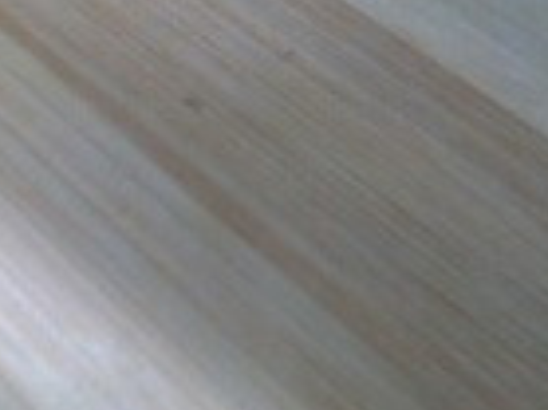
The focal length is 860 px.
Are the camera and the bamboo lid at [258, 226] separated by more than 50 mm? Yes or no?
Yes.

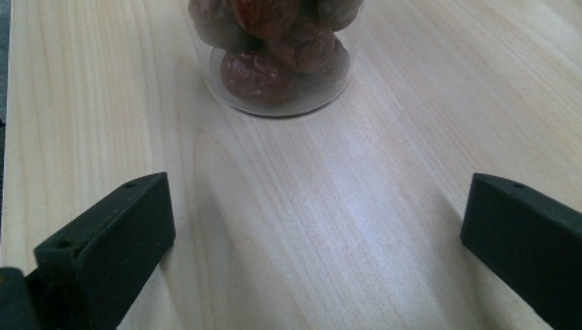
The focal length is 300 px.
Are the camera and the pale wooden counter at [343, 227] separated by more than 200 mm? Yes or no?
No.

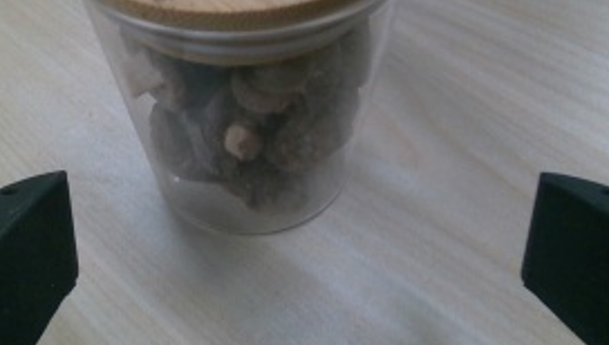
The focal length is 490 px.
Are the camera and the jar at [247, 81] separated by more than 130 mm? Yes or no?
No.

